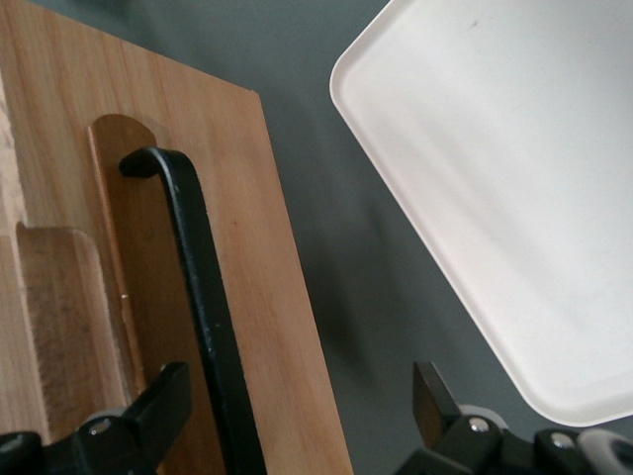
The black handle located at (203, 297) appears at a camera distance of 5.0 inches.
The point at (311, 354) sits 8.7 inches from the camera.
The depth of the point at (310, 448) is 7.9 inches.
When the point at (168, 319) and the point at (311, 361) are compared by distance to the camera, the closer is the point at (168, 319).
The point at (138, 170) sits 5.6 inches from the camera.
Ranking the point at (125, 192) and the point at (179, 69) by depth, the farther comes out as the point at (179, 69).
As the crow flies, the point at (168, 319) to the black handle located at (203, 297) is 1.2 inches.
The estimated distance from the point at (138, 170) to the point at (311, 354) is 5.4 inches.
